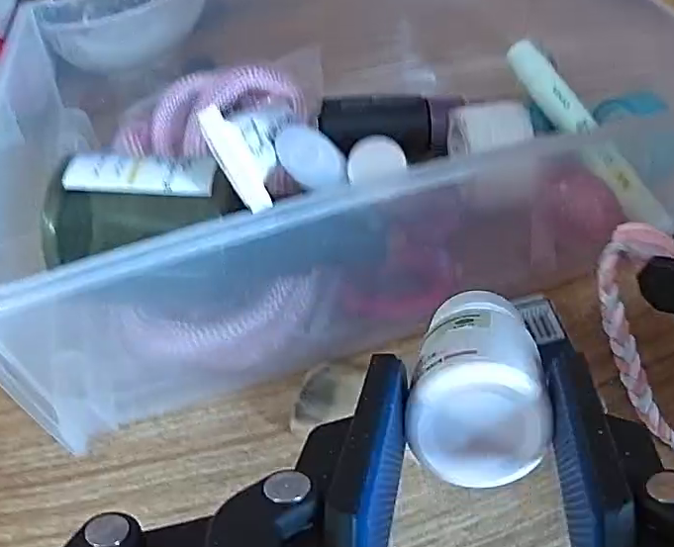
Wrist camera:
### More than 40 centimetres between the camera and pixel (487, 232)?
No

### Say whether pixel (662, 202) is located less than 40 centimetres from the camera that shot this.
Yes

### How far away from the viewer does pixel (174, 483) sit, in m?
About 0.175 metres

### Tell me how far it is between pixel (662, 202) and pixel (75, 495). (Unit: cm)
About 22.2 centimetres

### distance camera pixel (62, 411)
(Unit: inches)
About 6.6 inches

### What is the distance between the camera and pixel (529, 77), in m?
About 0.245 metres

